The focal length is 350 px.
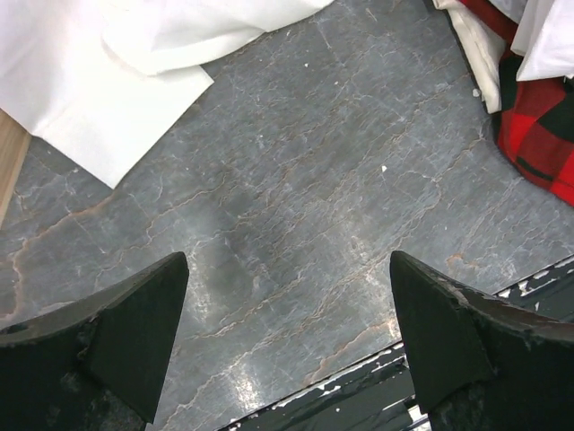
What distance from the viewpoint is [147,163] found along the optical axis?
9.74 inches

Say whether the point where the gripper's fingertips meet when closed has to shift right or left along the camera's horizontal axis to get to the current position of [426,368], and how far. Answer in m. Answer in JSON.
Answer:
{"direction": "right", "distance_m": 0.044}

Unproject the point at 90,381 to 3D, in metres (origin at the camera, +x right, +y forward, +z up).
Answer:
(-0.045, 0.077, -0.037)

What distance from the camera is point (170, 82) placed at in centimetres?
25.0

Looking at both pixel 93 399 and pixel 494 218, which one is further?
pixel 494 218

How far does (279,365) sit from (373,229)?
12.1 cm

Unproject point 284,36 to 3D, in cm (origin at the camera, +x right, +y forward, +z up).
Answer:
(-0.6, 25.9, 13.3)

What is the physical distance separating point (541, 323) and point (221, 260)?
8.06 inches

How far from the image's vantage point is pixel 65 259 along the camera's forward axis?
9.46 inches

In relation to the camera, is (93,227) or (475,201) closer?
(93,227)

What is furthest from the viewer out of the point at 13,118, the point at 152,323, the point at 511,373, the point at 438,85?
the point at 438,85

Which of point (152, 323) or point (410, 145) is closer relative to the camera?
point (152, 323)

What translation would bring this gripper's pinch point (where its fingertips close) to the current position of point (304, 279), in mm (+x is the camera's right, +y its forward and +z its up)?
(11, 107, -28)

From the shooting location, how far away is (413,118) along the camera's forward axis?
26.8cm

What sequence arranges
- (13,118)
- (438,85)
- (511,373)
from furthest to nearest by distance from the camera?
(438,85) → (13,118) → (511,373)

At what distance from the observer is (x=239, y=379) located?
249mm

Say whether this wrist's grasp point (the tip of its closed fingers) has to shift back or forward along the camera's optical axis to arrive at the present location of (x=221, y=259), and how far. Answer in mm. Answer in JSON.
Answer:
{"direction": "forward", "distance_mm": 101}

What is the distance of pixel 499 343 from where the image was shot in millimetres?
71

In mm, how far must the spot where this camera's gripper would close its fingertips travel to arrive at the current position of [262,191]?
113

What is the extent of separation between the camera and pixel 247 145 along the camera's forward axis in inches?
10.02

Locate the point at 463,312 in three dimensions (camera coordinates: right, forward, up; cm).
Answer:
(4.2, 8.5, -2.4)

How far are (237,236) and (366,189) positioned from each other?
0.334ft

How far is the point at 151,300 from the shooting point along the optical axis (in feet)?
0.360

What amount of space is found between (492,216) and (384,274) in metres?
0.098

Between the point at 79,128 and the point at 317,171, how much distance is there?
6.74 inches

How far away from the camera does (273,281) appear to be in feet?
0.833

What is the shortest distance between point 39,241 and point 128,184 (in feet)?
0.236
